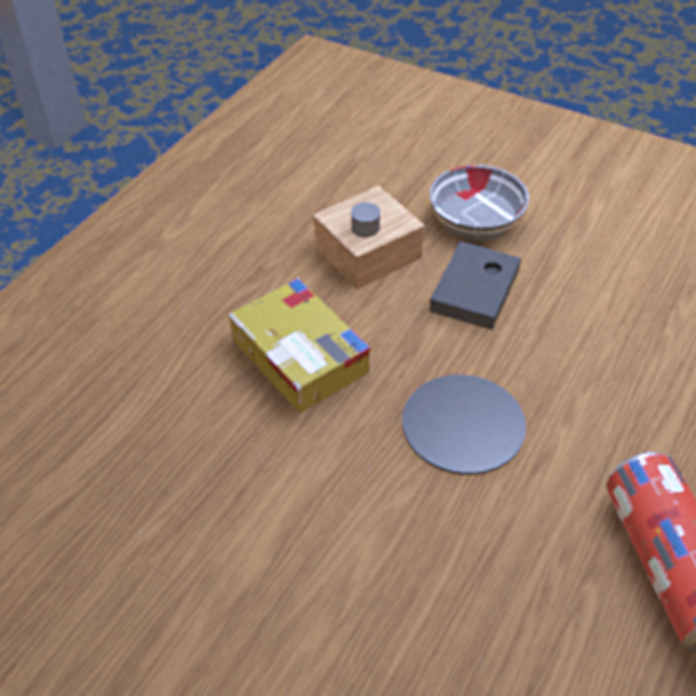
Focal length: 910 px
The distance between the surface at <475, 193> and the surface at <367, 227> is 6.5 in.
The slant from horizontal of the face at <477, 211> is 0 degrees.
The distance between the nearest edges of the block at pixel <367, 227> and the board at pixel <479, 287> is 1.2 in.
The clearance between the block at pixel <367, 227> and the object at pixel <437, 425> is 5.1 in.
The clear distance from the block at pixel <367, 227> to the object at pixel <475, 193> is 1.3 in.
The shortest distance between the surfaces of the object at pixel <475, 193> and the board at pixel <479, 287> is 0.5 in.
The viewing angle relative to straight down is 42 degrees.
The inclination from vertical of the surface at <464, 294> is 90 degrees.
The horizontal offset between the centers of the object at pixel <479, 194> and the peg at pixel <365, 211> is 5.1 in.
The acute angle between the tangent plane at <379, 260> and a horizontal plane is 90 degrees.
